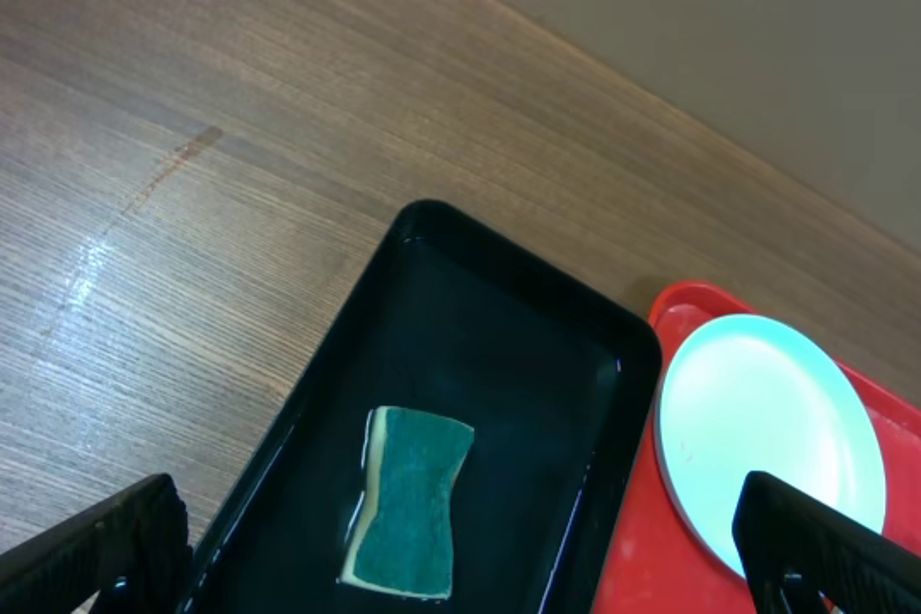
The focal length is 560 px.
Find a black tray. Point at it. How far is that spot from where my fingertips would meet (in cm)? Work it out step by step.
Where the fingertips would meet: pixel (455, 504), depth ≈ 9.5 cm
Black tray: pixel (473, 338), depth ≈ 35.1 cm
Forward = object depth − fingertip depth = 35.1 − 9.5 = 25.6 cm
Right of the fingertips ≈ 0.8 cm
Down from the fingertips ≈ -1.5 cm
Distance = √(forward² + right² + down²) = √(25.6² + 0.8² + (-1.5)²) = 25.7 cm
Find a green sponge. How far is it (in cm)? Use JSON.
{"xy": [398, 563], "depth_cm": 26.9}
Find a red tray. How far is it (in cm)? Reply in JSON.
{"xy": [662, 577], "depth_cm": 33.7}
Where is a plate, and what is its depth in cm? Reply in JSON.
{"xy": [761, 411], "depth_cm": 39.8}
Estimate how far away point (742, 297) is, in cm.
43.8
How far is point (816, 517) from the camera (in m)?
0.075
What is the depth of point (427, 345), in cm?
34.0
